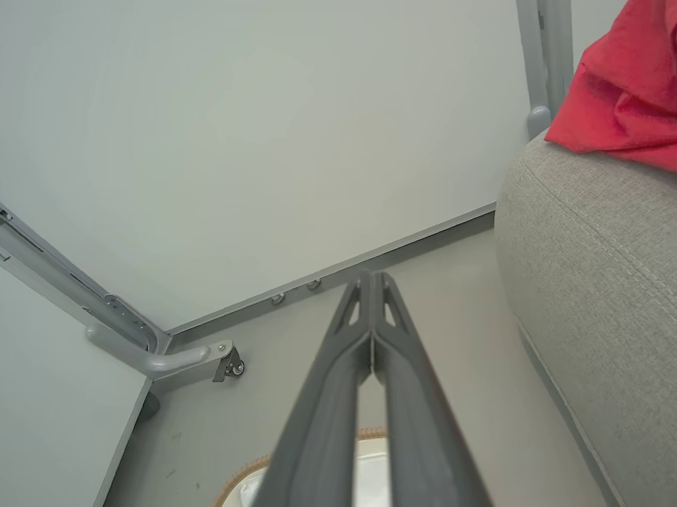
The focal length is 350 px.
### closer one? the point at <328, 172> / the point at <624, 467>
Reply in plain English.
The point at <624, 467> sits closer.

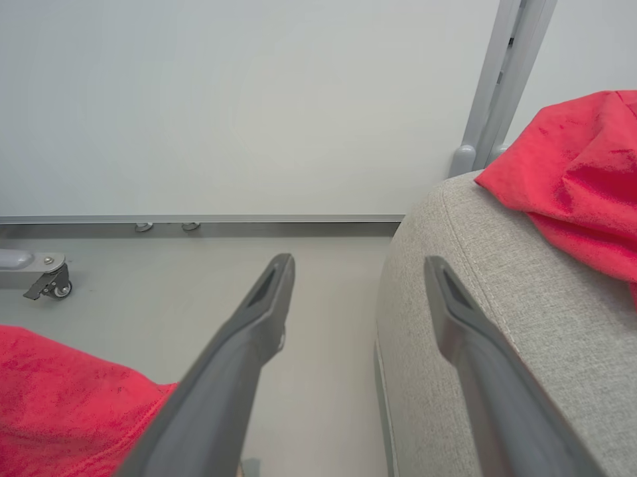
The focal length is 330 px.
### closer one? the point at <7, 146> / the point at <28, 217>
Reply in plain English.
The point at <7, 146> sits closer.

